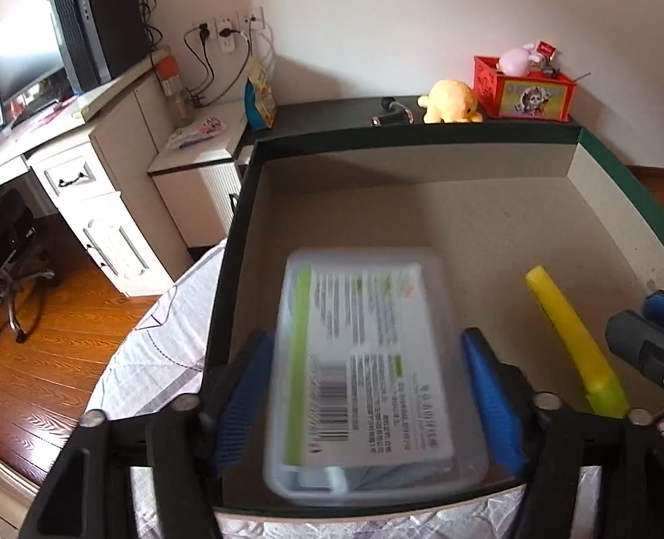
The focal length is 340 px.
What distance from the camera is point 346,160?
0.244 m

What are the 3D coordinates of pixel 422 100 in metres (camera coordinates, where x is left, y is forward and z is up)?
(-0.272, 0.942, 0.522)

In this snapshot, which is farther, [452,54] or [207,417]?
[452,54]

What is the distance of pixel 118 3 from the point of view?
630 millimetres

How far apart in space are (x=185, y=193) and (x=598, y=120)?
1.682m

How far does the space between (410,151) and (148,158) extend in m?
0.945

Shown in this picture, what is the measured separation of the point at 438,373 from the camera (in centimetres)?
8.4

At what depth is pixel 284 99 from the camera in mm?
1107

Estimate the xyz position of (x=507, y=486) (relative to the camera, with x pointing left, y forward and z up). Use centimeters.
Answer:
(-5.4, 8.3, -7.1)

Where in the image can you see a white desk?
[64,157]

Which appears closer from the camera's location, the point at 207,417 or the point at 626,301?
the point at 207,417

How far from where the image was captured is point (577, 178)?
23.8 cm

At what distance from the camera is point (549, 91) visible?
836 millimetres

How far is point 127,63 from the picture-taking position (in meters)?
0.767

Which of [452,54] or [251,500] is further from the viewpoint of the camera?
[452,54]

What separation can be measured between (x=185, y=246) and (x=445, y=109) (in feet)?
3.181

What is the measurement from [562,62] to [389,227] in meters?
1.306

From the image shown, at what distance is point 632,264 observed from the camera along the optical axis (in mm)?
181
